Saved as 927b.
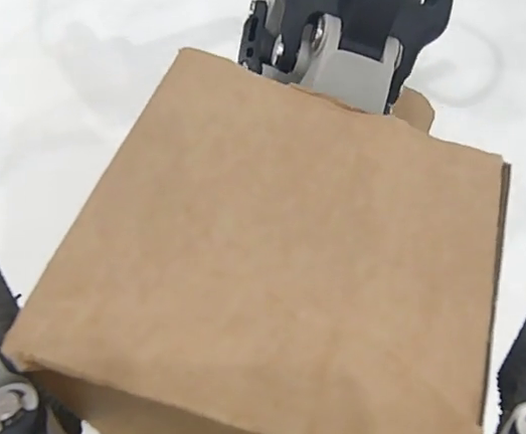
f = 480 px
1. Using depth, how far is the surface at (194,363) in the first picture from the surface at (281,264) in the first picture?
Approx. 2.4 cm
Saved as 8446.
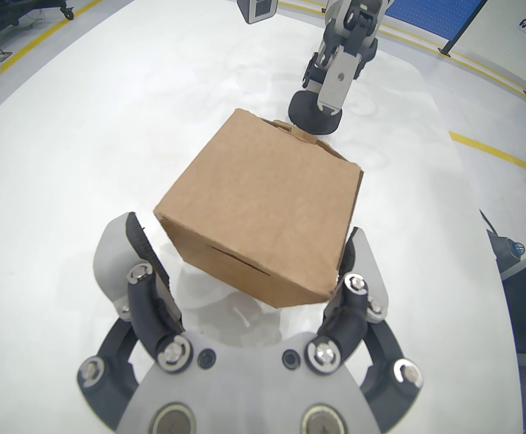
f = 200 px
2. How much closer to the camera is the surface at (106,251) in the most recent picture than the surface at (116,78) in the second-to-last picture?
14.4 cm
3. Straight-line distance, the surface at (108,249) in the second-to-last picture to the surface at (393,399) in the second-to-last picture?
Approx. 5.8 cm
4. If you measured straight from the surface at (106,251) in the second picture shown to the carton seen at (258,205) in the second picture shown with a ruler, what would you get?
Approx. 6.7 cm
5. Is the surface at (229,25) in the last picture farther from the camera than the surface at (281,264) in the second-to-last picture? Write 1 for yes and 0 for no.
1
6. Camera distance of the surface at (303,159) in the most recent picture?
Approx. 10.7 cm
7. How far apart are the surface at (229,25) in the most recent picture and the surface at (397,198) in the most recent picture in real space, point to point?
Approx. 39.1 cm
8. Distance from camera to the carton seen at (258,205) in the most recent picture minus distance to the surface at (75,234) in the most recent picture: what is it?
Approx. -5.4 cm
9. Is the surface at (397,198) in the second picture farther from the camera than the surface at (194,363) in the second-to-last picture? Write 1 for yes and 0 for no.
1
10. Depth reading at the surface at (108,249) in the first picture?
Approx. 8.9 cm
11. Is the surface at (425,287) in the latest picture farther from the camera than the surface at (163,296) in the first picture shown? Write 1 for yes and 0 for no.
1
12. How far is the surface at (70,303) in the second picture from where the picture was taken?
Approx. 12.5 cm
